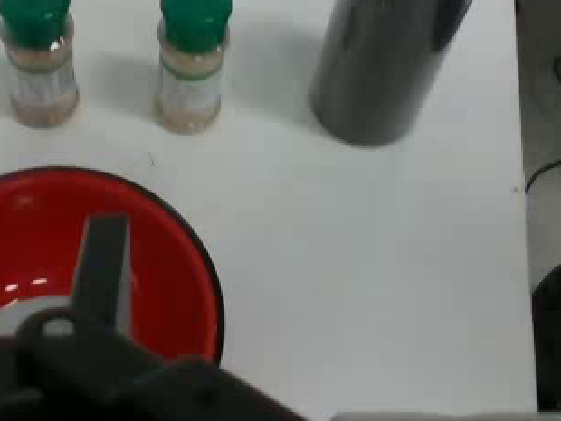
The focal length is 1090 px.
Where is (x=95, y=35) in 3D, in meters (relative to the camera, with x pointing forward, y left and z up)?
(0.634, 0.109, 0.104)

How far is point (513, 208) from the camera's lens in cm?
61.5

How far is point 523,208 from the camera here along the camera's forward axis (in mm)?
616

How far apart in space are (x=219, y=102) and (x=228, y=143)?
0.087ft

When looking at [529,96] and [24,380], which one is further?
[529,96]

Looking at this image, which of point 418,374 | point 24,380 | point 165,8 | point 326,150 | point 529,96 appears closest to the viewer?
point 24,380

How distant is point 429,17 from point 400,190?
0.13 metres

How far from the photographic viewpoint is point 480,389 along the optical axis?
0.57 metres

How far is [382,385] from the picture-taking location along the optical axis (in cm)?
56.2

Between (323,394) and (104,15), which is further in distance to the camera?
(104,15)

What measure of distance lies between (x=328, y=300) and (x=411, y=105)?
11.4cm

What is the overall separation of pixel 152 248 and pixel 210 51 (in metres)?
0.10

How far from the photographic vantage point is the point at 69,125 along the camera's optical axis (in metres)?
0.60

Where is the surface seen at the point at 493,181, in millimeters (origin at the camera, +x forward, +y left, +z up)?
(622, -118, 17)

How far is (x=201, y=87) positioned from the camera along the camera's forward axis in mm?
573

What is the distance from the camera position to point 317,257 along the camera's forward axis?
0.59 metres

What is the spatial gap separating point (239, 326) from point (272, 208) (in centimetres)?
7.0

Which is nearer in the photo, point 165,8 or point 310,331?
point 165,8

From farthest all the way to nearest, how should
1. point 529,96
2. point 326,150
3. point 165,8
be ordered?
point 529,96, point 326,150, point 165,8

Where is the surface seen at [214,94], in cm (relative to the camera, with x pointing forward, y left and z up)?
(59.0, 3.6, 6.3)

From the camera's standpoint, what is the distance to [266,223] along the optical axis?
0.59 m

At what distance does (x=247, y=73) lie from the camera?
635mm

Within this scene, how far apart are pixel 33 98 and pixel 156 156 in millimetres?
76
